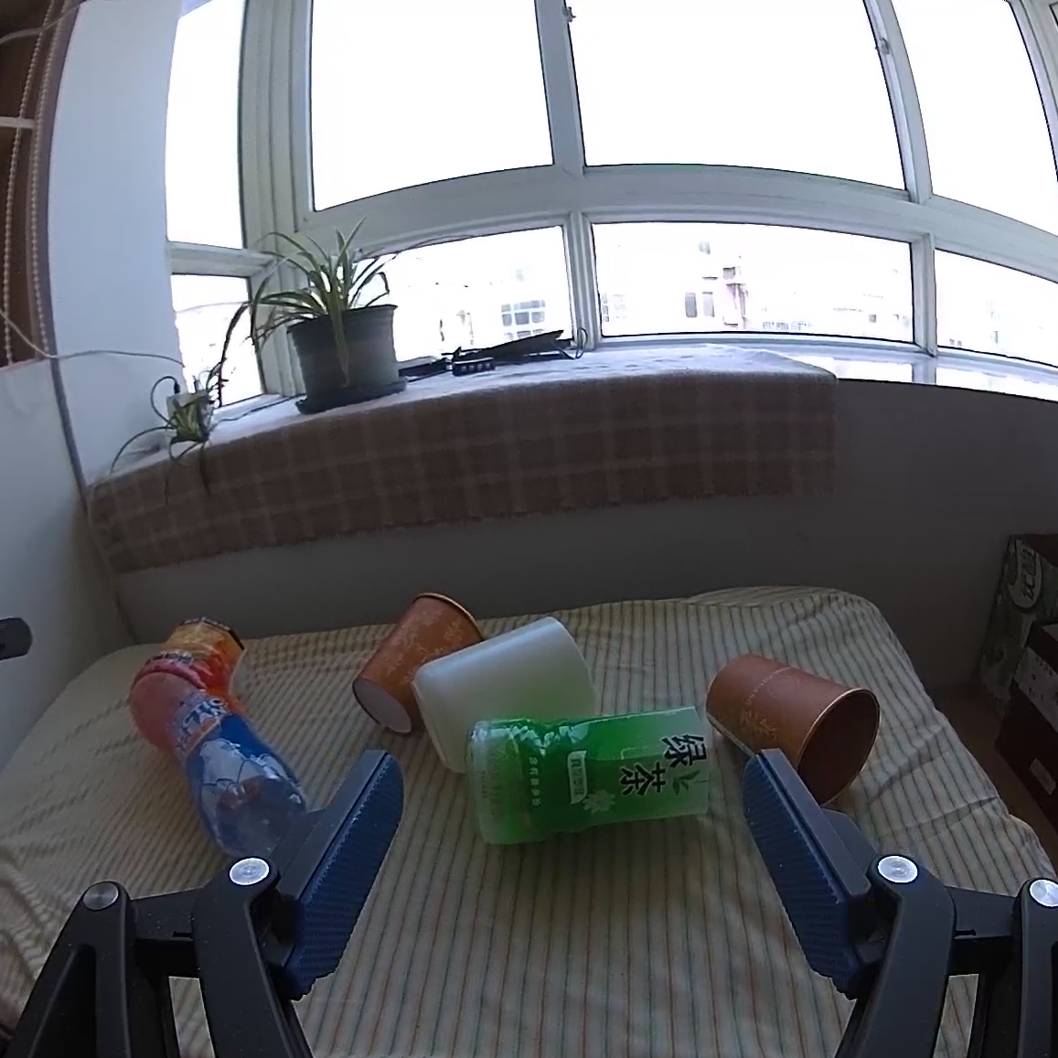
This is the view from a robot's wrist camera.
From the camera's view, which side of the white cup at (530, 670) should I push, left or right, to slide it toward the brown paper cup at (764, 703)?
left
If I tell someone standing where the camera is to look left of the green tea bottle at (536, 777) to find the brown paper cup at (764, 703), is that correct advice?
no
